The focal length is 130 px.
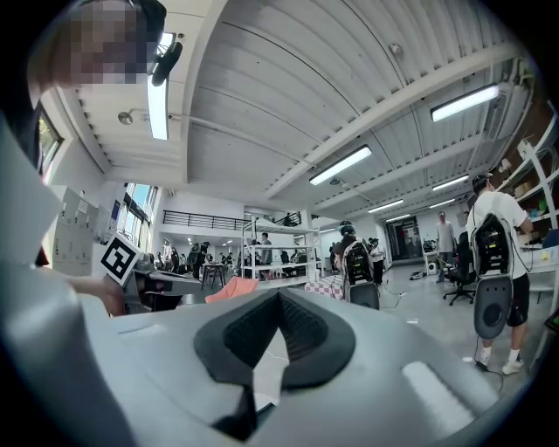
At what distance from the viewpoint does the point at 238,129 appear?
1569 mm

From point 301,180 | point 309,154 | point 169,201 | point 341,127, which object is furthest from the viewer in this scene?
point 169,201

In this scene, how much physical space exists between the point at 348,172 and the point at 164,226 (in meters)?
8.694

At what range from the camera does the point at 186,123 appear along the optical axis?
1.129 metres

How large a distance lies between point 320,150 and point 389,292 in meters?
3.702

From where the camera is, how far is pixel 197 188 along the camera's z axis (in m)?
2.513

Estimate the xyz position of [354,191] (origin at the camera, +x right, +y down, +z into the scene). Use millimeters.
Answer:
(2047, -872, 3258)

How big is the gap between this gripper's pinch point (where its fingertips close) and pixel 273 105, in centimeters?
186.9

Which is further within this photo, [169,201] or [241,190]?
[169,201]

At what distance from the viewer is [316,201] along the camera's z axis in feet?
13.455

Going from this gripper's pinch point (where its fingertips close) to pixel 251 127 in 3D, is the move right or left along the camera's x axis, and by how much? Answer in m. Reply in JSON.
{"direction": "left", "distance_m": 0.377}

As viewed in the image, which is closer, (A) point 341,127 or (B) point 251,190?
(A) point 341,127

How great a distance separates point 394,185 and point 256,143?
384.2 cm

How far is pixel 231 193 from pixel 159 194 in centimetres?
580.0

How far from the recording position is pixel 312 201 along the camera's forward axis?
412.3 cm

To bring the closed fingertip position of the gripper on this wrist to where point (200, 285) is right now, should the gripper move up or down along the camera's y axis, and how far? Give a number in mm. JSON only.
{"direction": "down", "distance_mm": 71}

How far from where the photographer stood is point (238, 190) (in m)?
2.989

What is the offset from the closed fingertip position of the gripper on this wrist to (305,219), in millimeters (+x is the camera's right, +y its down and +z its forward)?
(819, -175, 3928)

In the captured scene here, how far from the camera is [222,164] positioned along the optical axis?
224.6 centimetres

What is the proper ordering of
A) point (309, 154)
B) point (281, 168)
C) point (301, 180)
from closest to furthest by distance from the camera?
point (309, 154) < point (281, 168) < point (301, 180)

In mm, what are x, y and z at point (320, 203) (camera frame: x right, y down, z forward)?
(1346, -647, 4187)

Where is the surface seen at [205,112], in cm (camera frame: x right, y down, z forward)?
(-91.2, -138.6, 121.6)

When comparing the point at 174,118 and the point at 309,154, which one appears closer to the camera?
the point at 174,118

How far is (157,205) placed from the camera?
5269 mm

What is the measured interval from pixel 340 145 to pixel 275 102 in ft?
3.469

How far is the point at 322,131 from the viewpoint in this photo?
1651 millimetres

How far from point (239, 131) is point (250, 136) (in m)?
0.171
